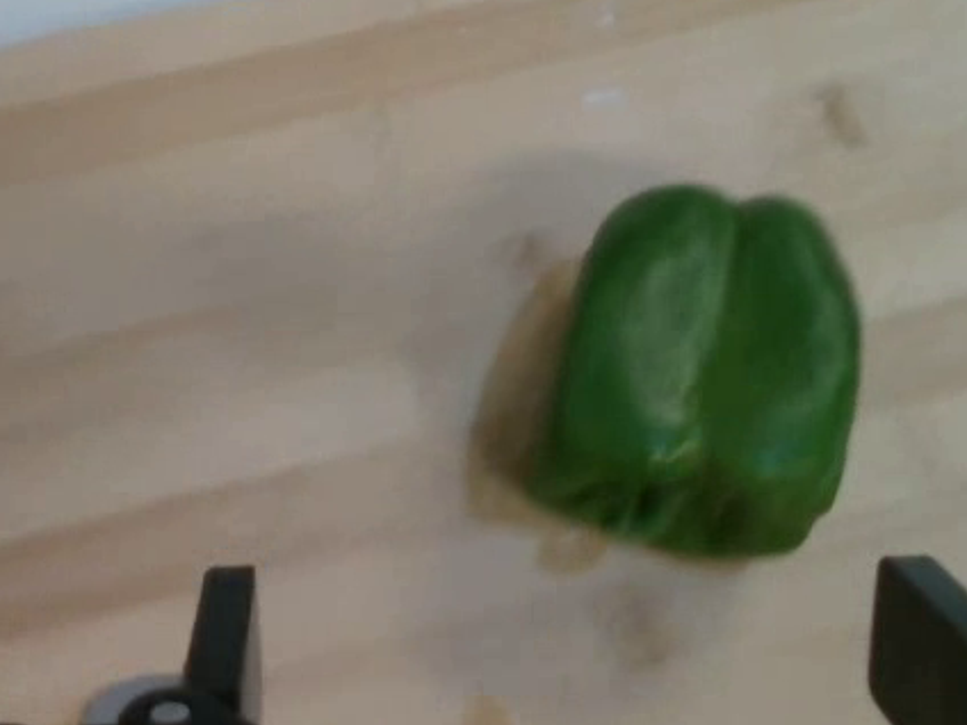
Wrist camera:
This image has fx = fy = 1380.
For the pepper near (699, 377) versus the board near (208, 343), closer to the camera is the pepper.
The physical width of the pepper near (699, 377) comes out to 6 centimeters.
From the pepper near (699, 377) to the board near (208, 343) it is 13 centimeters.
